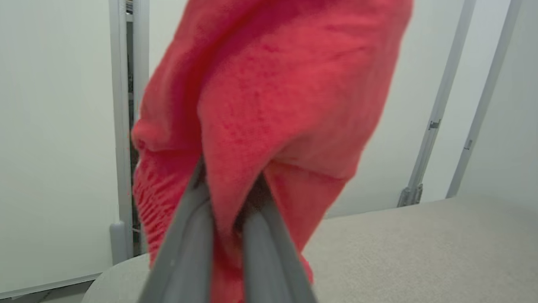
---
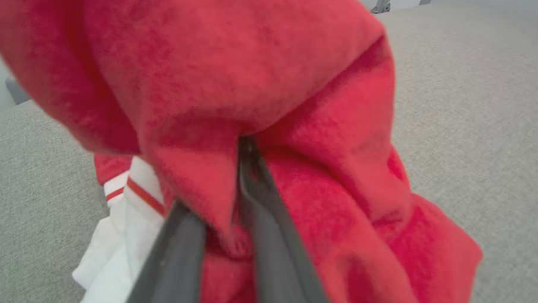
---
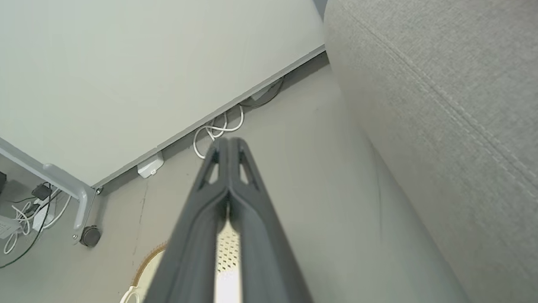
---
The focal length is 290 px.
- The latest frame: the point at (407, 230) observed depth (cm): 51.7
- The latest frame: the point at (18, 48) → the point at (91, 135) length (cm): 29.7
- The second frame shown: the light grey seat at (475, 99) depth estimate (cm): 35.1
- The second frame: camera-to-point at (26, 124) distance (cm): 24.7
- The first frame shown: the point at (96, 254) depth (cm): 75.4
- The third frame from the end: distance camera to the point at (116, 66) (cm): 59.4
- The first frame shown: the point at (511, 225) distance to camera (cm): 72.7
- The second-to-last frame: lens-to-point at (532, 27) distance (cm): 58.6
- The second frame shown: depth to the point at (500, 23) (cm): 57.5
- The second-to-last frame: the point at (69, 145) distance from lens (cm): 22.7
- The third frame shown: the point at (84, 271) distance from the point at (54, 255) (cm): 23.4
